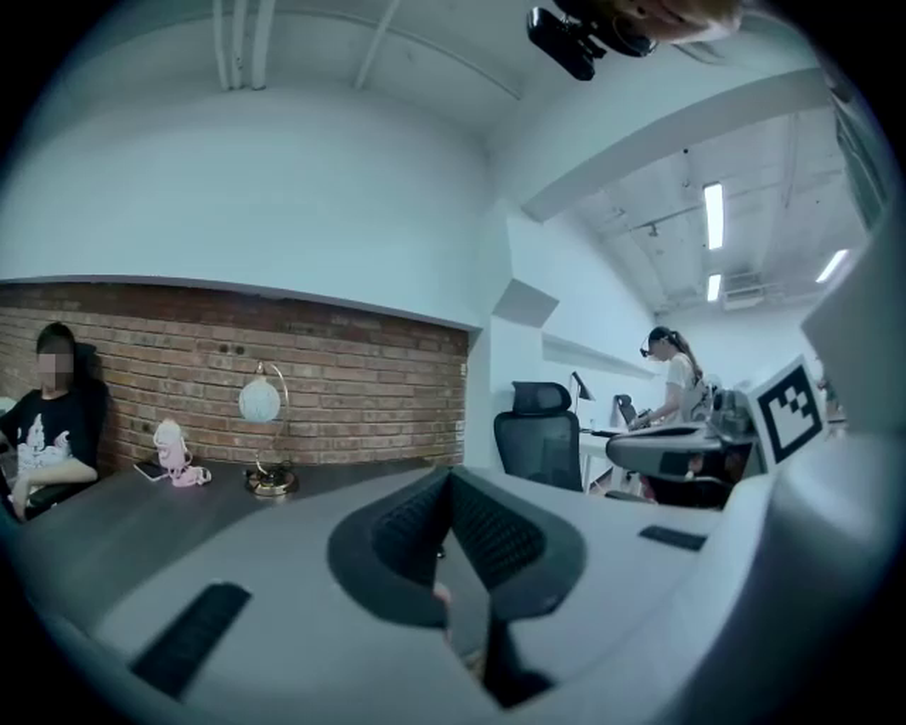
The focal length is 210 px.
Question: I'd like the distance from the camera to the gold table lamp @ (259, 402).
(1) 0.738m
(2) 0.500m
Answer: 2

